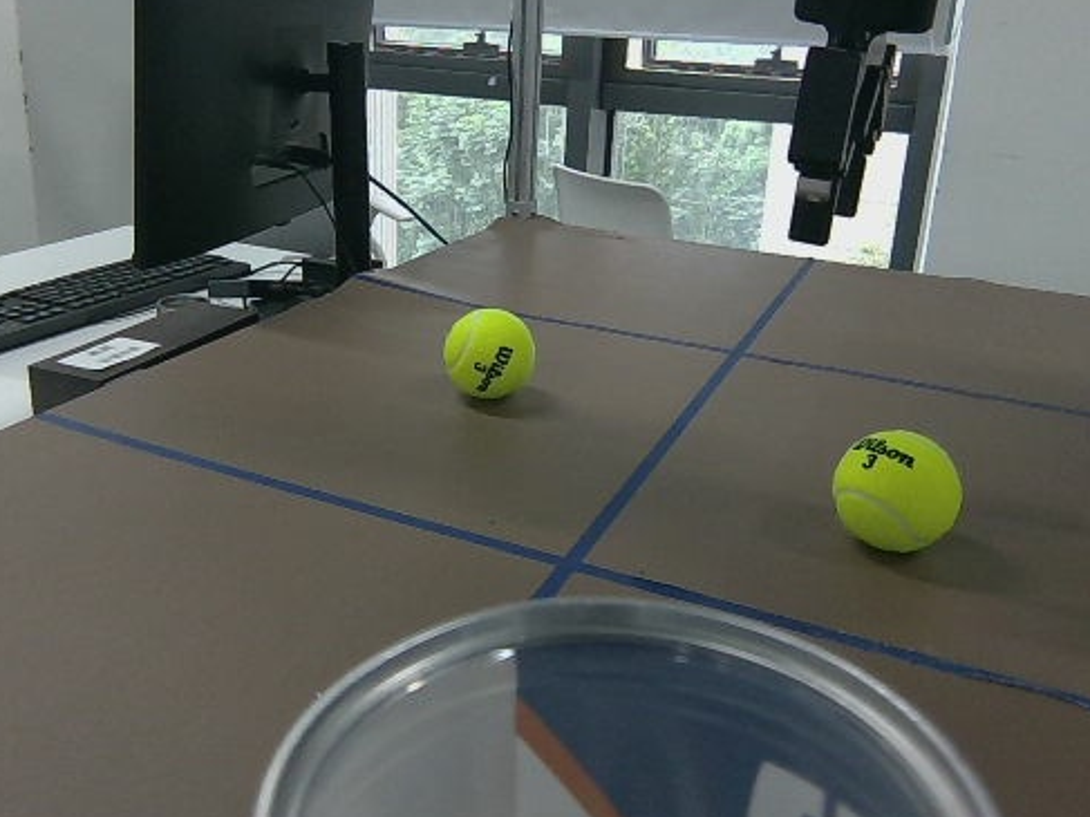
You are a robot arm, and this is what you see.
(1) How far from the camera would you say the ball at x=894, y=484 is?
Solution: Around 56.6 centimetres.
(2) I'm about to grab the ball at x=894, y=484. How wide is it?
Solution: The ball at x=894, y=484: about 6.8 centimetres.
